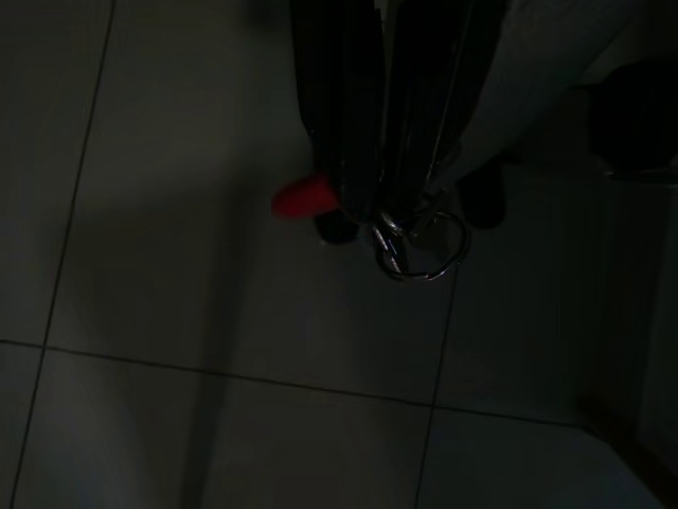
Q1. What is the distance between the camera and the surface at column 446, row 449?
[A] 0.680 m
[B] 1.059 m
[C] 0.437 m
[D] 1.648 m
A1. [A] 0.680 m

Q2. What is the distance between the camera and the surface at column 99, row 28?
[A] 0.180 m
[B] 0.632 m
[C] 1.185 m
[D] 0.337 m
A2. [B] 0.632 m

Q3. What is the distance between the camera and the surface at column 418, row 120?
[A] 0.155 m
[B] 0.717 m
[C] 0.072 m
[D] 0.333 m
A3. [C] 0.072 m

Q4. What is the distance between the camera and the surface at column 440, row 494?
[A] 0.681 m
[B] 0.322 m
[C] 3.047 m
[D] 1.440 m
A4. [A] 0.681 m

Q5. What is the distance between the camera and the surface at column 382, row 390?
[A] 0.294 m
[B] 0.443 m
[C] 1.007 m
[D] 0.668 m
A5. [D] 0.668 m

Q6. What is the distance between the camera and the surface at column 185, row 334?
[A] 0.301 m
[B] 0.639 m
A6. [B] 0.639 m

